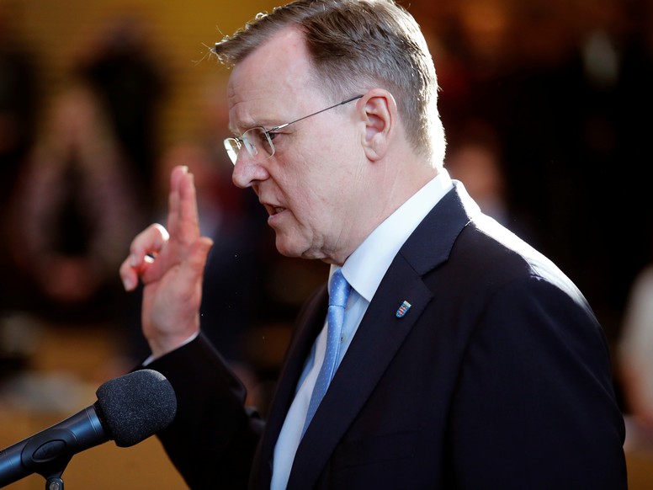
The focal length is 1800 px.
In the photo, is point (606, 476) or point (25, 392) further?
point (25, 392)

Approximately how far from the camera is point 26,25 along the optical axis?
11658mm

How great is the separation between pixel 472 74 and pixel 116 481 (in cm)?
175

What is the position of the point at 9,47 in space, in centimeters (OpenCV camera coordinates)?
(-194, -121, 1099)

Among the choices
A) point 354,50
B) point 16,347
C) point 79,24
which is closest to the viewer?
point 354,50

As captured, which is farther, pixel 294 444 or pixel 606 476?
pixel 294 444

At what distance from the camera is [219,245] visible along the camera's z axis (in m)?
6.79

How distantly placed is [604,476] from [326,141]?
3.03 ft

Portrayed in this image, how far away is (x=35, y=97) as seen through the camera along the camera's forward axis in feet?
36.1

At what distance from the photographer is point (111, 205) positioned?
973 cm

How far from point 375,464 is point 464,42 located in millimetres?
3342

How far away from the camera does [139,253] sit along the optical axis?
403 cm

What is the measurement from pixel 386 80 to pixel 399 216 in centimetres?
25

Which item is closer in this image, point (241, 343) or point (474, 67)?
point (474, 67)

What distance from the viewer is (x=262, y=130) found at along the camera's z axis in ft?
11.1

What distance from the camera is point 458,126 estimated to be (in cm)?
547

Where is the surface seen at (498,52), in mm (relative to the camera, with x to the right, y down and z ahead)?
(600, -670, 6274)

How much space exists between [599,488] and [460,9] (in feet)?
13.2

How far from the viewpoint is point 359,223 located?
3.39 metres

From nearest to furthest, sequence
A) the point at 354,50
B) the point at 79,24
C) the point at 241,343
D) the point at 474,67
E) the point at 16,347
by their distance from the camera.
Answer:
the point at 354,50
the point at 474,67
the point at 241,343
the point at 16,347
the point at 79,24

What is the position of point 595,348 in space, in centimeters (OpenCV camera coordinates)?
(42, 16, 283)

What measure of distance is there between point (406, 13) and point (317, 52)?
0.28m

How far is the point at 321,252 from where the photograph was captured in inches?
136
